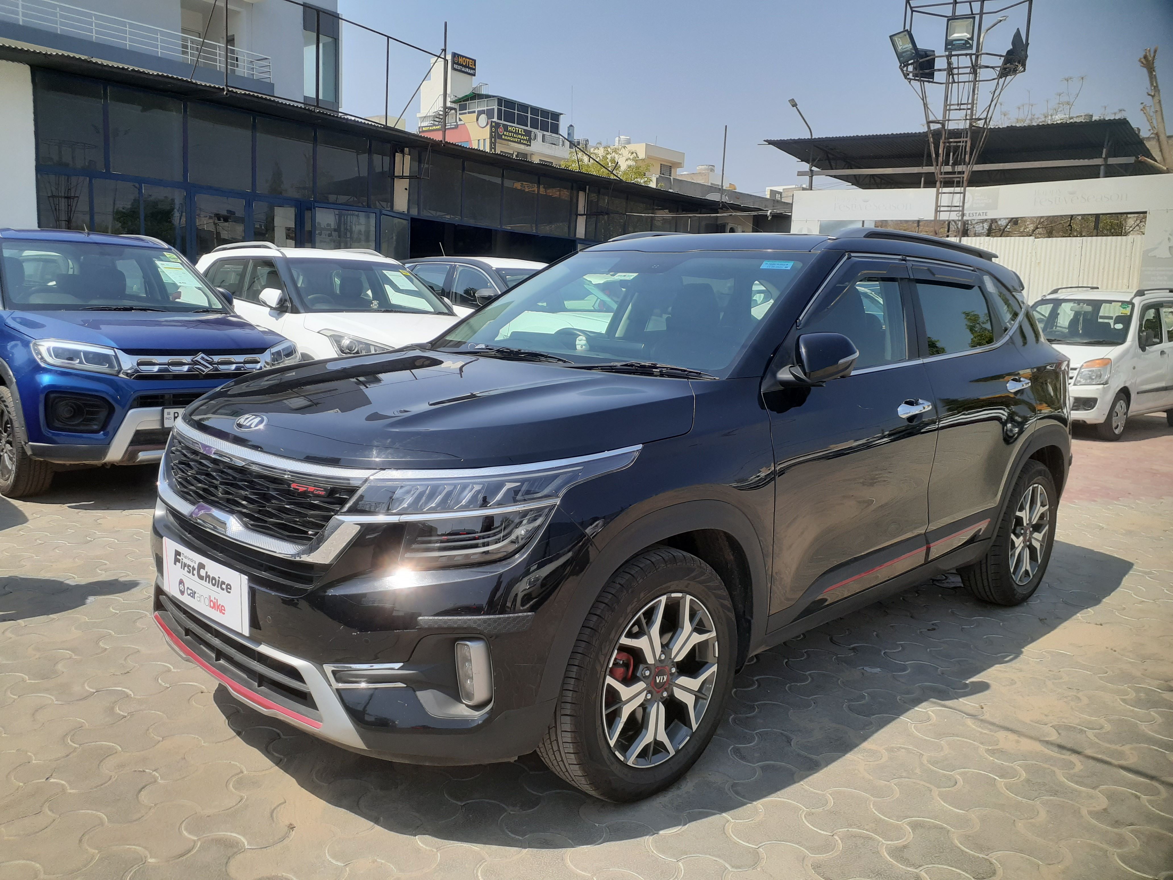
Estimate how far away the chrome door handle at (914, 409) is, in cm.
331.6
